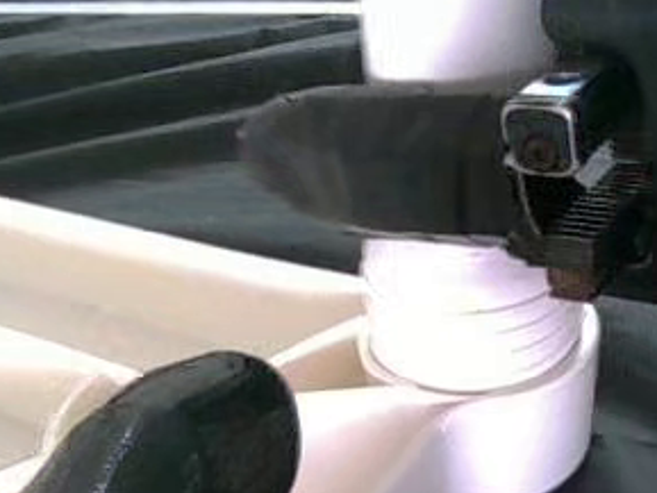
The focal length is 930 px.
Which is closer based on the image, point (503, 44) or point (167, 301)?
point (503, 44)

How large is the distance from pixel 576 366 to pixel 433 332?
0.114ft

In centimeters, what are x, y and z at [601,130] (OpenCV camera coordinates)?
(4.0, -1.7, 13.5)

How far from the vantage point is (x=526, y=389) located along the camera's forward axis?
0.191 metres

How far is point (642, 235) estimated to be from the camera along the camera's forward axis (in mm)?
143

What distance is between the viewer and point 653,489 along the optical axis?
0.652 ft

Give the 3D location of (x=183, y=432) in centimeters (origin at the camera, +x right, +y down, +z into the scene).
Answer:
(-1.2, 1.6, 8.0)

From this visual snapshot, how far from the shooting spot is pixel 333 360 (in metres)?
0.210

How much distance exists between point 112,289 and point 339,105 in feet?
0.370

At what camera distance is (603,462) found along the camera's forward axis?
0.208 m

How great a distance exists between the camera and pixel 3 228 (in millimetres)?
275

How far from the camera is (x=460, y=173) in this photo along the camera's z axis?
0.496ft

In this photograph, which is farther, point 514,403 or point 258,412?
point 514,403

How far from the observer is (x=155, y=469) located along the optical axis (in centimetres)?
7.5

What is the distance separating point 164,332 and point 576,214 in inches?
5.42

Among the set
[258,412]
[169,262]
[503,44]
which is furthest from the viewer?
[169,262]

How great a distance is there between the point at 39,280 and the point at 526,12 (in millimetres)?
167

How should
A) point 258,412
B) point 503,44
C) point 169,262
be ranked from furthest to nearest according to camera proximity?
point 169,262 → point 503,44 → point 258,412

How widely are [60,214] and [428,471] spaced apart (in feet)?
0.452

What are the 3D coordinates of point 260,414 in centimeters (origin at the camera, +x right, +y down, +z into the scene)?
(-0.7, 1.7, 9.3)

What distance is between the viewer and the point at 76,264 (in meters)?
0.262

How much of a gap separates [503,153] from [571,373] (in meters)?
0.072
